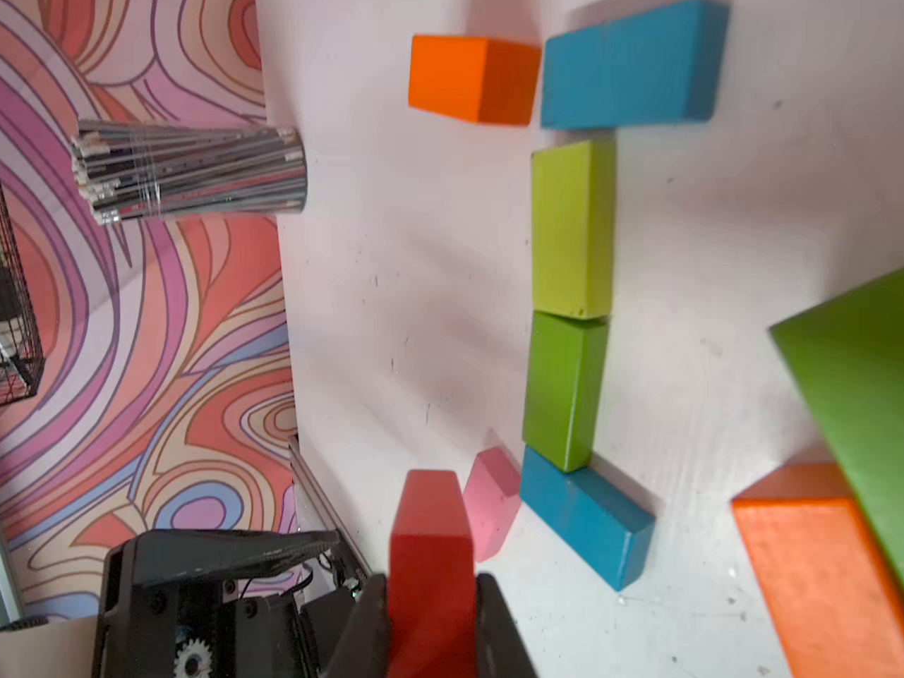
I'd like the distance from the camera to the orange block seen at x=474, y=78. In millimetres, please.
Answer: 190 millimetres
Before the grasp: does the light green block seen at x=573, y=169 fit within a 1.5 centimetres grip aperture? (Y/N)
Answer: N
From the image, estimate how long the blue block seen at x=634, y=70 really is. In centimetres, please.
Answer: 6.0 centimetres
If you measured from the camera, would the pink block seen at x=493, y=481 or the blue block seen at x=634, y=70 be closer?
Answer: the blue block
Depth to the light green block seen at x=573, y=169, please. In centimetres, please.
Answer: 17.4 centimetres
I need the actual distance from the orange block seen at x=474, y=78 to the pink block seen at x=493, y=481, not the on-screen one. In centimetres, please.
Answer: 17.8 centimetres
